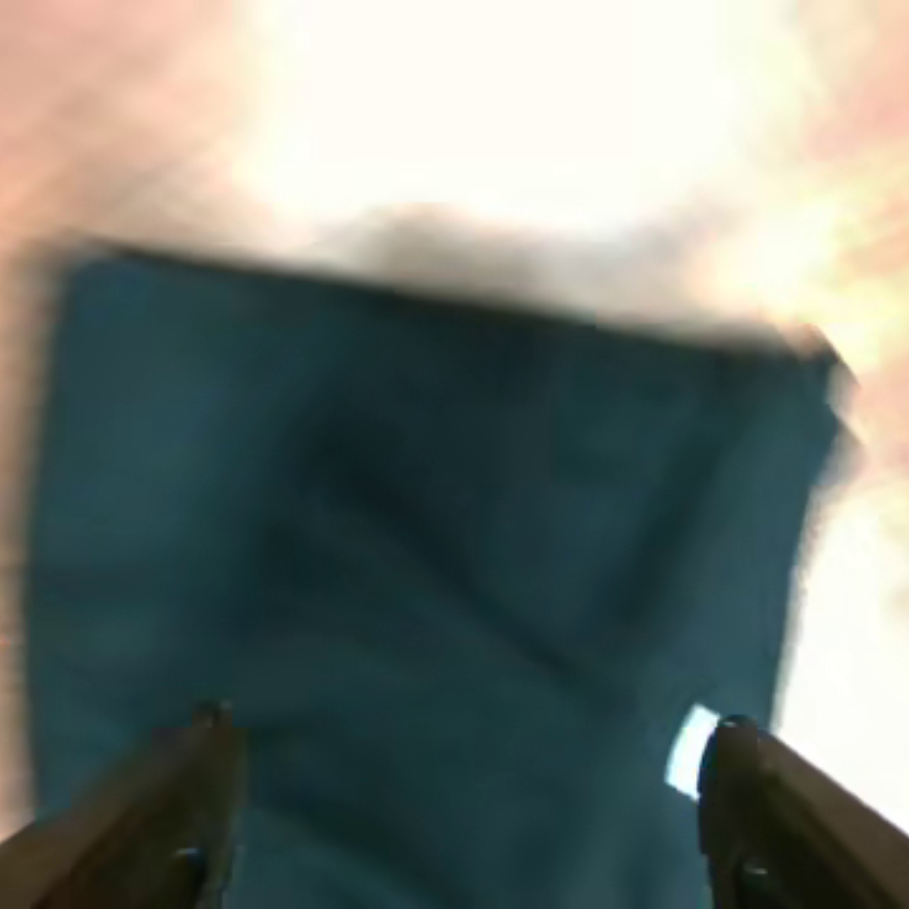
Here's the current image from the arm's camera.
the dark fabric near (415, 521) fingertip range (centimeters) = 15
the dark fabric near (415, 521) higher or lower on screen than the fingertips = higher
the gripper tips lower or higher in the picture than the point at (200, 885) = higher
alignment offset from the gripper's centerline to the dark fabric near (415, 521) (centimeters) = left: 2; down: 5
